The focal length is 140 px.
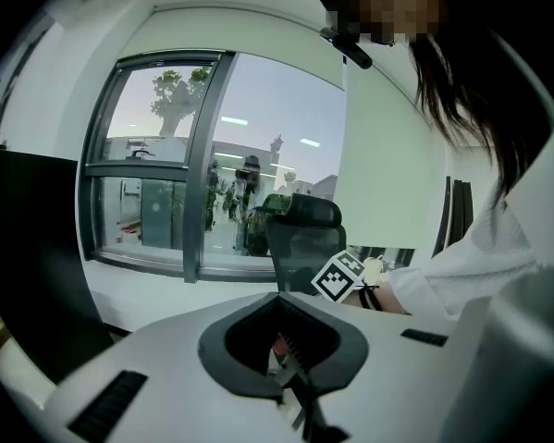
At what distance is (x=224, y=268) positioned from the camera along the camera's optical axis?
942 millimetres

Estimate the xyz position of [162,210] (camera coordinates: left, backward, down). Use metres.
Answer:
(0.756, -0.771, -0.077)

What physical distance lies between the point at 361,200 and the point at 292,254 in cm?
71.9

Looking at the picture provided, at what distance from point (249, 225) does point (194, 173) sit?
1.514 feet

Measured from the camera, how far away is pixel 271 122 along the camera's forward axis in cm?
76.5

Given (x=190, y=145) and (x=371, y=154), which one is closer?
(x=190, y=145)

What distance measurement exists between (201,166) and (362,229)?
120.9 cm

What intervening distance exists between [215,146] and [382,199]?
133.5 cm

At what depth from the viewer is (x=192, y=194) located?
0.707 metres

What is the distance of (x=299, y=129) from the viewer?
80.4cm

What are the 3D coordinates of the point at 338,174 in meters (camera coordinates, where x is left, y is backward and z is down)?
(-0.428, -0.910, -0.333)

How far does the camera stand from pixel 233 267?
964 mm

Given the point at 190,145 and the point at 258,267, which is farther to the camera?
the point at 258,267

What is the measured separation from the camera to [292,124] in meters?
0.789

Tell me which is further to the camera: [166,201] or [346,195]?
[346,195]

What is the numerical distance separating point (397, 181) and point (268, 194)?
1.225m

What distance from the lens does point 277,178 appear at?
869 mm

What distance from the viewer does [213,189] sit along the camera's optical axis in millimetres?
821

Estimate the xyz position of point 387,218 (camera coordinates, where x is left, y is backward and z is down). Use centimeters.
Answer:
(-102.7, -109.5, -3.0)

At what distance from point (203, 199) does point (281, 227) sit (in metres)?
0.511

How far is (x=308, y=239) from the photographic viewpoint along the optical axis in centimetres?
73.0
